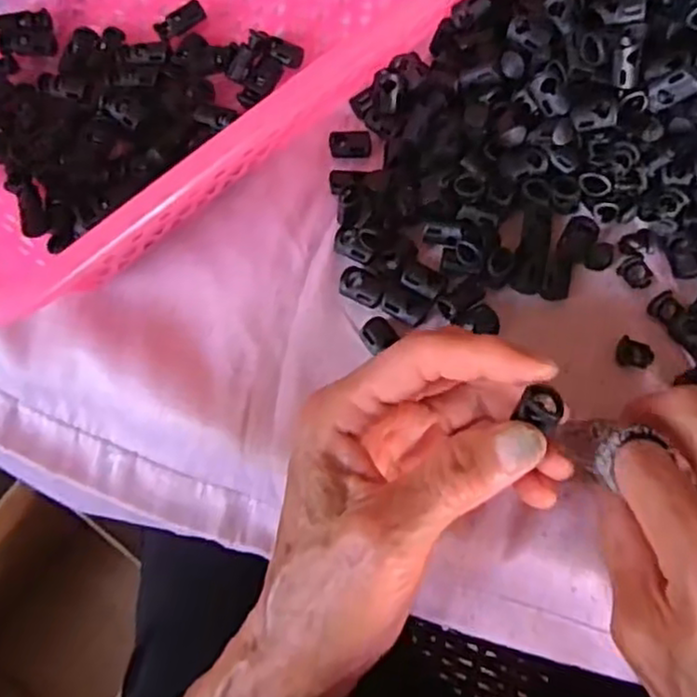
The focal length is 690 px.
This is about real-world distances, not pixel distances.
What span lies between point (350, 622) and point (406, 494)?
0.134 feet

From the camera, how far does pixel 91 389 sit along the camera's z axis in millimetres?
315

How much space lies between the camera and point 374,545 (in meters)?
0.22

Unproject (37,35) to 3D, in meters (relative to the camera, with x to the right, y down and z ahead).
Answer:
(-0.162, -0.166, 0.347)

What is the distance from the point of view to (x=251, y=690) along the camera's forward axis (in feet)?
0.82

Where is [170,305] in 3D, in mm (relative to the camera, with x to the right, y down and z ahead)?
(-79, -23, 321)

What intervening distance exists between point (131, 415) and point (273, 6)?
0.712 ft

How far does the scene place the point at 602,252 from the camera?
0.29m

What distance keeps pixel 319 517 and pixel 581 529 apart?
0.11 metres

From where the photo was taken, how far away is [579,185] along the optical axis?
0.939 feet

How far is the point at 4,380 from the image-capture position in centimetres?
33.0

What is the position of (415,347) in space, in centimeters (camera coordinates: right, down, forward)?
(2.3, -0.3, 23.3)

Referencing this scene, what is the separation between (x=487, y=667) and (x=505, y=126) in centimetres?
38.3

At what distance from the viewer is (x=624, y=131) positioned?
277mm

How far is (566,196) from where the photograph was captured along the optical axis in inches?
11.41

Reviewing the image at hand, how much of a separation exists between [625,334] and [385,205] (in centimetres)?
11.8

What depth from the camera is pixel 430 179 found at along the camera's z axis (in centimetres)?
30.2

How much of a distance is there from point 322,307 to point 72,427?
0.12 m
